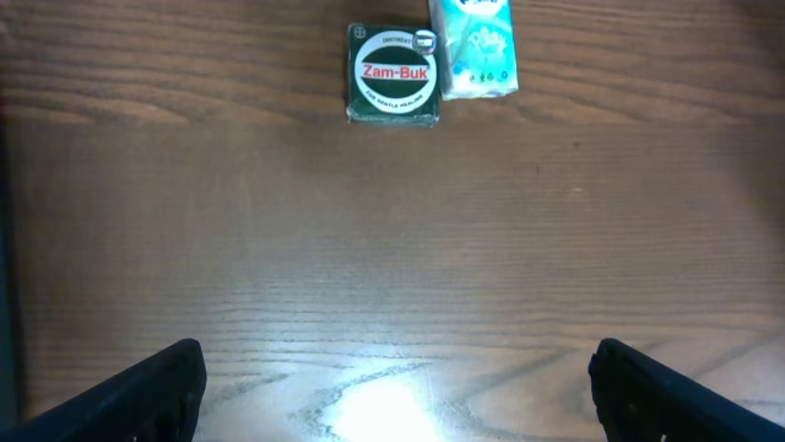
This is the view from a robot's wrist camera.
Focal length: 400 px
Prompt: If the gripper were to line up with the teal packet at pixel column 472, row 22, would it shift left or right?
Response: right

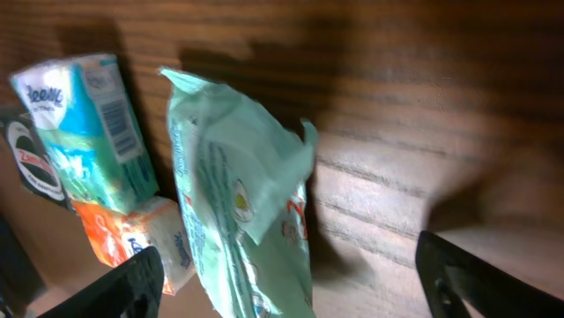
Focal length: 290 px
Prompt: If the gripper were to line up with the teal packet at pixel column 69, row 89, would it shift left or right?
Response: left

